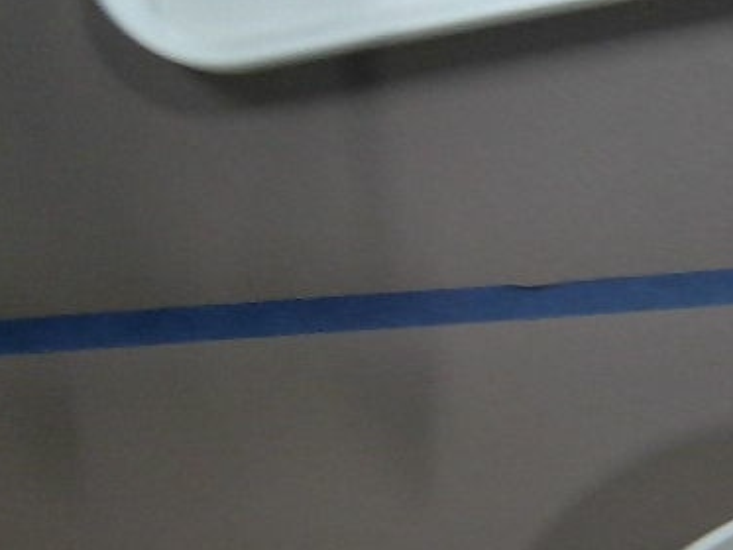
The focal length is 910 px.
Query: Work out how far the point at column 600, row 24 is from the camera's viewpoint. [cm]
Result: 25.6 cm
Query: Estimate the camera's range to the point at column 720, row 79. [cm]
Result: 25.2 cm
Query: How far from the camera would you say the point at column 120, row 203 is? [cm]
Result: 25.9 cm
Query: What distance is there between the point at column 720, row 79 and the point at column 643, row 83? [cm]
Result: 2.1 cm
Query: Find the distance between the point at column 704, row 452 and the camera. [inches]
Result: 9.6 in
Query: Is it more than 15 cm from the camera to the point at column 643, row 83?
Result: yes
